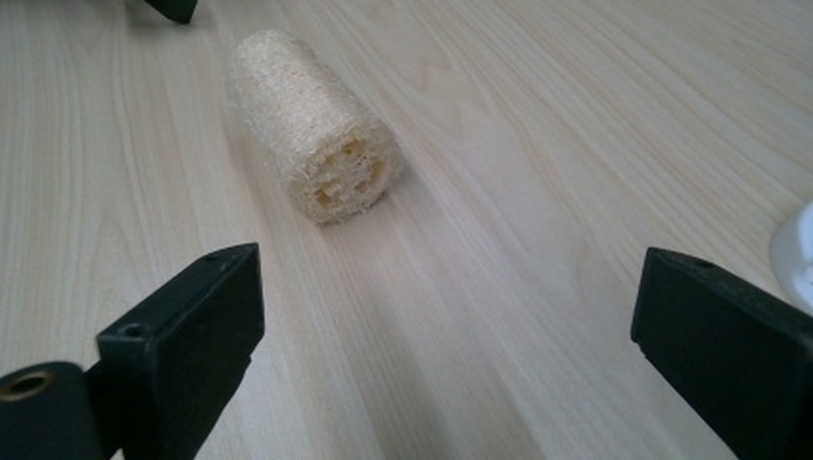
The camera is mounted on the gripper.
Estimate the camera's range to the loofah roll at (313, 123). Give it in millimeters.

148

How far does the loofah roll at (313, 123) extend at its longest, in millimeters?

85

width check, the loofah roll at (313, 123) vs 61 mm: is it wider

No

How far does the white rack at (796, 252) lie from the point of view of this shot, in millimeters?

155

